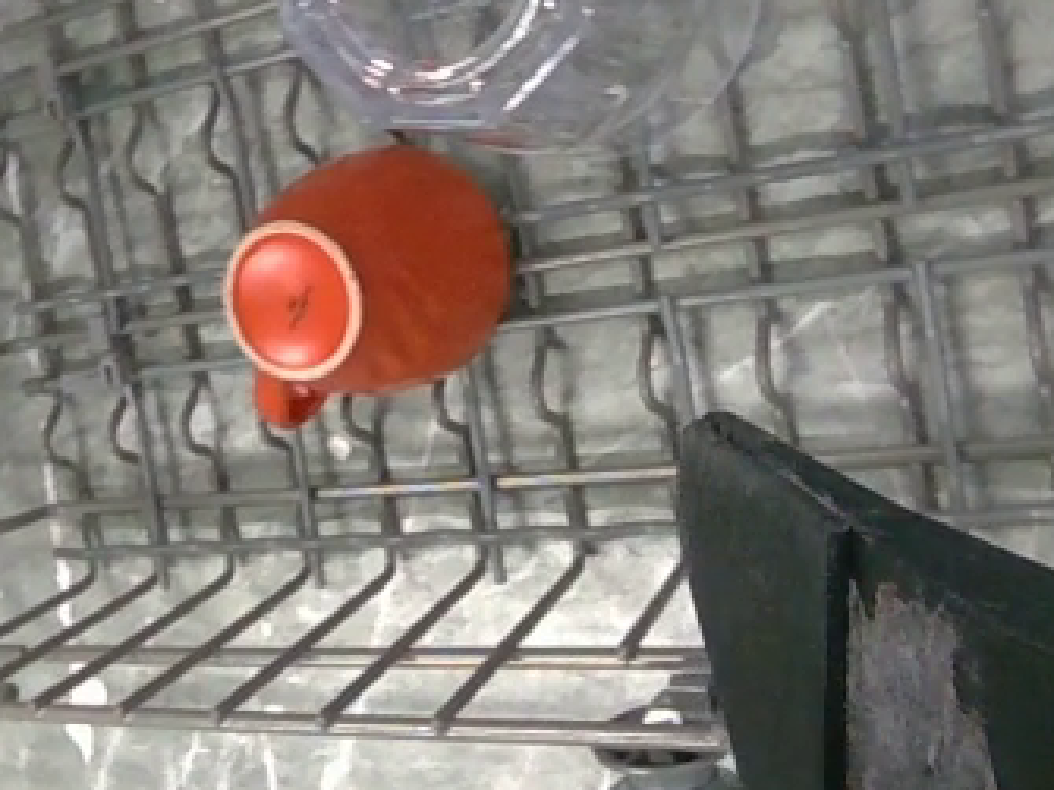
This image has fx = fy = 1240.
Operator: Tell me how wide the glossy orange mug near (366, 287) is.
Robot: Looks like 7.4 centimeters.
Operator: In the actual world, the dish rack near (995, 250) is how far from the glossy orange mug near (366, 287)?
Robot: Best guess: 14.1 centimeters.
